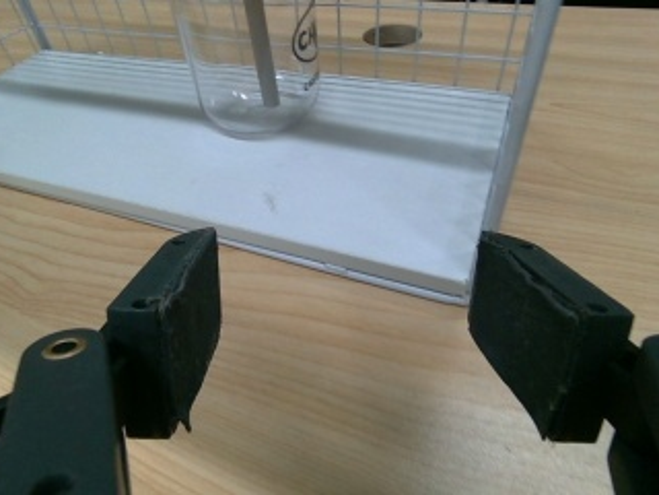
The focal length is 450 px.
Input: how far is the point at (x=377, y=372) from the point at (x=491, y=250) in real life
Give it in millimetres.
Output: It's about 87 millimetres.
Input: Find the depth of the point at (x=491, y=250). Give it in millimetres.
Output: It's roughly 96 millimetres from the lens.
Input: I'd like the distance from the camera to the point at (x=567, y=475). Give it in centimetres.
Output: About 14 centimetres.
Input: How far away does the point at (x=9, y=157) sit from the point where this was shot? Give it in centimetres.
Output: It's roughly 26 centimetres from the lens.
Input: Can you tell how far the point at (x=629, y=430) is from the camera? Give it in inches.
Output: 3 inches.
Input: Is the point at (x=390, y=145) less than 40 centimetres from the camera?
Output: yes
